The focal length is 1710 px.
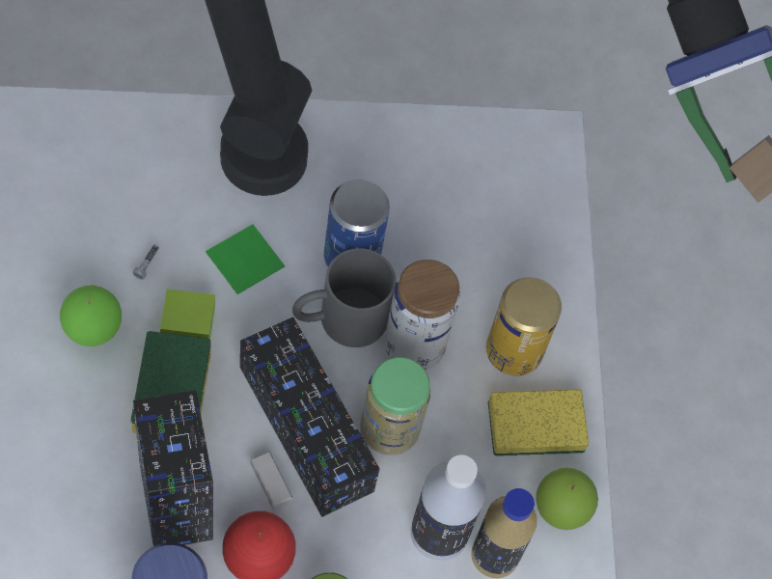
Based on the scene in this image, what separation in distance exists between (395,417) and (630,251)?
107.0cm

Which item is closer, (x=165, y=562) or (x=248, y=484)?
(x=165, y=562)

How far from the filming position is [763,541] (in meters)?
2.546

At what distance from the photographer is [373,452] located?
6.135ft

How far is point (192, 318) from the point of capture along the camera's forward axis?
1890 millimetres

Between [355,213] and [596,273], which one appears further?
[596,273]

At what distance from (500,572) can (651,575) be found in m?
0.766

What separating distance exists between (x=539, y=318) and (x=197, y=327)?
37.8 centimetres

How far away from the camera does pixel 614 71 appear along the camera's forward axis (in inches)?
114.70

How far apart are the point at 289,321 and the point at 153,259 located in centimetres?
20.1

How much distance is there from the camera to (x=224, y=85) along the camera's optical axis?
2.829 m

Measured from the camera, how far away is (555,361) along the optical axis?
1.941 metres

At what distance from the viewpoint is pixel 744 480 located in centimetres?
258.9

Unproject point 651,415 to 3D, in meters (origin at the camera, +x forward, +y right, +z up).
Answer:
(2.625, 0.408, -0.193)

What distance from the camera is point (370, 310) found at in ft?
6.053

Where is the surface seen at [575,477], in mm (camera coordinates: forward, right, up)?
(1814, 201, -199)
